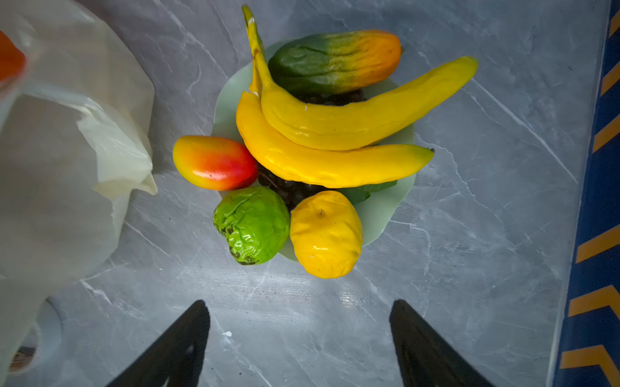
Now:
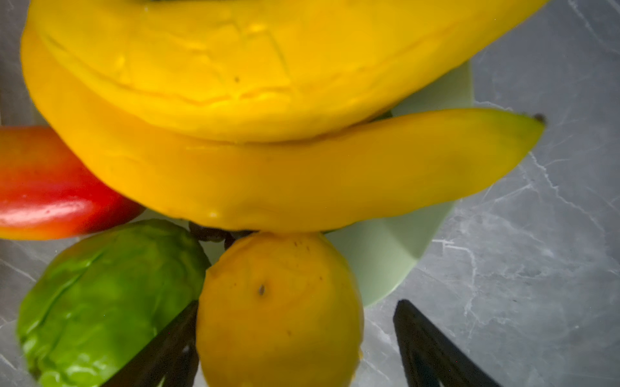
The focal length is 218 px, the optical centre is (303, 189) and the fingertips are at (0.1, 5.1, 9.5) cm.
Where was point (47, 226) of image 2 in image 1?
[224, 181]
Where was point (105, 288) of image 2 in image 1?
[259, 205]
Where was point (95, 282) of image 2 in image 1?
[255, 202]
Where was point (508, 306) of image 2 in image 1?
[451, 269]
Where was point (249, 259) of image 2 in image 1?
[314, 202]
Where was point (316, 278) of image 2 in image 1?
[344, 207]
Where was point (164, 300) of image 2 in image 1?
[278, 218]
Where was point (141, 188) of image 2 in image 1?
[282, 164]
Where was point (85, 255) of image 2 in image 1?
[248, 192]
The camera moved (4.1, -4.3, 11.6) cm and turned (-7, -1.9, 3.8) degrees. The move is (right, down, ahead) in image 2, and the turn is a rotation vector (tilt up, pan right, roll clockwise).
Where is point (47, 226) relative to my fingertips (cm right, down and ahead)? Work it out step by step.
Same point in image 1: (224, 181)
Lens distortion: small
With the camera's turn undone = (224, 181) rotated by (7, 1.9, -3.8) degrees = (230, 159)
Disparity in x = 230 − 47 = 183 px
Pixels from centre = 230 − 303 = -73 px
Depth = (focal length × move right − pixels from centre × move ahead) ÷ disparity = (218 × 4.1 − (-73) × 11.6) ÷ 183 = (893.8 − (-846.8)) ÷ 183 = 1740.6 ÷ 183 = 9.5 cm
Right of the camera = (x − centre x) × depth ÷ focal length = (47 − 303) × 9.5 ÷ 218 = -11.2 cm
Down from the camera = (y − centre y) × depth ÷ focal length = (226 − 189) × 9.5 ÷ 218 = 1.6 cm
Offset = (right, down, depth) − fingertips = (-11.2, 1.6, 9.5) − (0.1, 5.1, 9.5) = (-11.3, -3.5, 0.0) cm
Between the fingers? no
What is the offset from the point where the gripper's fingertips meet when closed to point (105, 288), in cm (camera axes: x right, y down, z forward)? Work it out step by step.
Same point in image 1: (259, 205)
Lens distortion: small
With the camera's turn undone = (259, 205) rotated by (7, 1.9, -3.8) degrees = (267, 181)
Disparity in x = 267 − 105 = 162 px
Pixels from centre = 267 − 303 = -36 px
Depth = (focal length × move right − pixels from centre × move ahead) ÷ disparity = (218 × 4.1 − (-36) × 11.6) ÷ 162 = (893.8 − (-417.6)) ÷ 162 = 1311.4 ÷ 162 = 8.1 cm
Right of the camera ≈ -7.4 cm
Down from the camera ≈ 3.5 cm
Offset = (right, down, depth) − fingertips = (-7.4, 3.5, 8.1) − (0.1, 5.1, 9.5) = (-7.5, -1.6, -1.4) cm
Between the fingers? no
